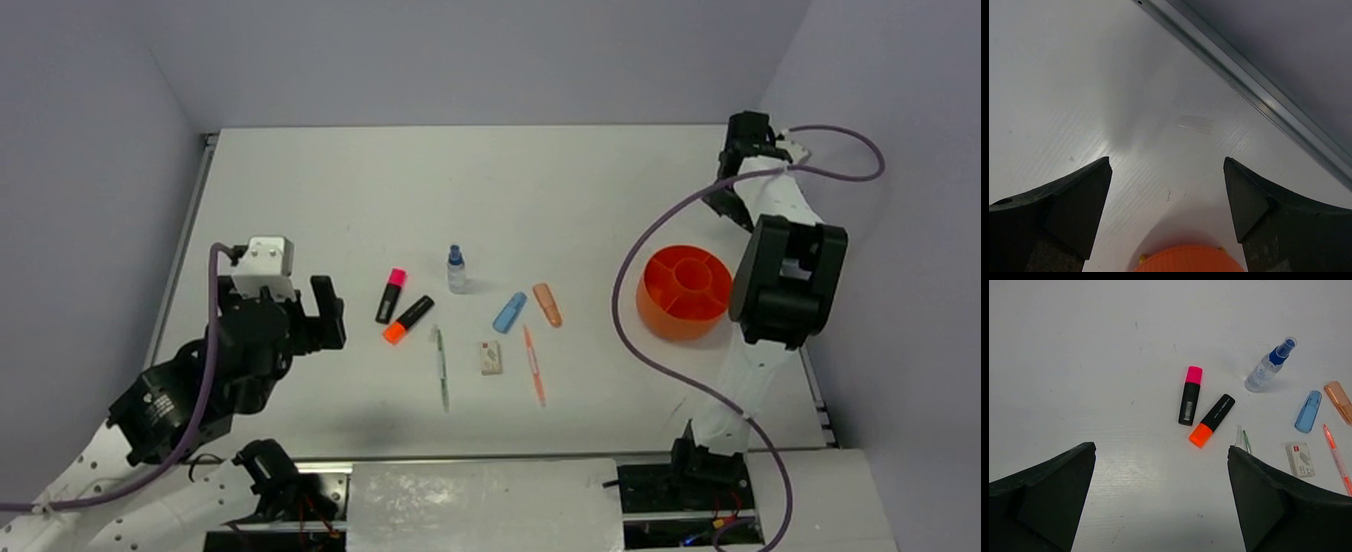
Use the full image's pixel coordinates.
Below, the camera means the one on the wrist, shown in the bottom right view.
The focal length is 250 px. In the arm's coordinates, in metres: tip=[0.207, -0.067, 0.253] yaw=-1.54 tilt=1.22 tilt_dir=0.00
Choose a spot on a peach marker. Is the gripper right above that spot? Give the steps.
Peach marker: pixel (1341, 401)
Where the gripper would land: (1151, 484)
Error right in the image ≈ 0.332 m
Error up in the image ≈ 0.146 m
Image right, in the arm's axes = (cos(yaw), sin(yaw)) = (cos(-1.54), sin(-1.54)) = (0.031, -1.000)
Image up, in the arm's axes = (-sin(yaw), cos(yaw)) = (1.000, 0.031)
Move = error right · image right + error up · image up = 0.332 · (0.031, -1.000) + 0.146 · (1.000, 0.031) = (0.156, -0.327) m
Target = tip + move = (0.207, -0.067) + (0.156, -0.327) = (0.363, -0.394) m
Length of the move = √(0.156² + (-0.327)²) = 0.362 m
Lined up (within 0.02 m)? 0.362 ≥ 0.02, so no
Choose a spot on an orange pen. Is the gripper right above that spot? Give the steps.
Orange pen: pixel (1338, 463)
Where the gripper would land: (1151, 484)
Error right in the image ≈ 0.312 m
Error up in the image ≈ 0.038 m
Image right, in the arm's axes = (cos(yaw), sin(yaw)) = (cos(-1.54), sin(-1.54)) = (0.031, -1.000)
Image up, in the arm's axes = (-sin(yaw), cos(yaw)) = (1.000, 0.031)
Move = error right · image right + error up · image up = 0.312 · (0.031, -1.000) + 0.038 · (1.000, 0.031) = (0.048, -0.311) m
Target = tip + move = (0.207, -0.067) + (0.048, -0.311) = (0.255, -0.378) m
Length of the move = √(0.048² + (-0.311)²) = 0.315 m
Lined up (within 0.02 m)? 0.315 ≥ 0.02, so no
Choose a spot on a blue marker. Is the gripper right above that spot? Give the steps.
Blue marker: pixel (1308, 411)
Where the gripper would land: (1151, 484)
Error right in the image ≈ 0.265 m
Error up in the image ≈ 0.125 m
Image right, in the arm's axes = (cos(yaw), sin(yaw)) = (cos(-1.54), sin(-1.54)) = (0.031, -1.000)
Image up, in the arm's axes = (-sin(yaw), cos(yaw)) = (1.000, 0.031)
Move = error right · image right + error up · image up = 0.265 · (0.031, -1.000) + 0.125 · (1.000, 0.031) = (0.133, -0.261) m
Target = tip + move = (0.207, -0.067) + (0.133, -0.261) = (0.340, -0.328) m
Length of the move = √(0.133² + (-0.261)²) = 0.293 m
Lined up (within 0.02 m)? 0.293 ≥ 0.02, so no
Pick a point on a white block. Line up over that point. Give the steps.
White block: pixel (1300, 460)
Where the gripper would land: (1151, 484)
Error right in the image ≈ 0.236 m
Error up in the image ≈ 0.040 m
Image right, in the arm's axes = (cos(yaw), sin(yaw)) = (cos(-1.54), sin(-1.54)) = (0.031, -1.000)
Image up, in the arm's axes = (-sin(yaw), cos(yaw)) = (1.000, 0.031)
Move = error right · image right + error up · image up = 0.236 · (0.031, -1.000) + 0.040 · (1.000, 0.031) = (0.047, -0.235) m
Target = tip + move = (0.207, -0.067) + (0.047, -0.235) = (0.254, -0.302) m
Length of the move = √(0.047² + (-0.235)²) = 0.240 m
Lined up already (within 0.02 m)? 0.240 ≥ 0.02, so no
